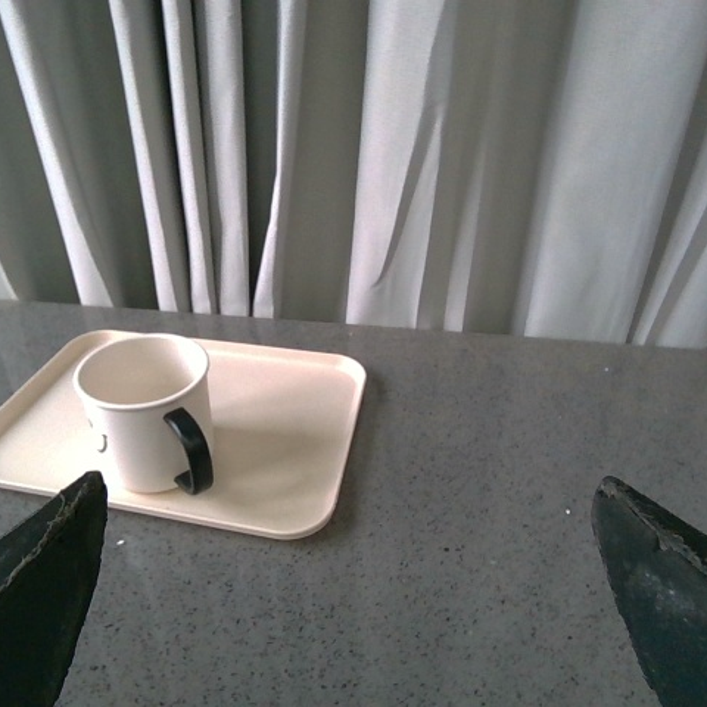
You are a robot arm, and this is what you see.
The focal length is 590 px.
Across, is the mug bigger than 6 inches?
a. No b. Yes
a.
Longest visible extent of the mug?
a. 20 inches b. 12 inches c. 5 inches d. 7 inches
c.
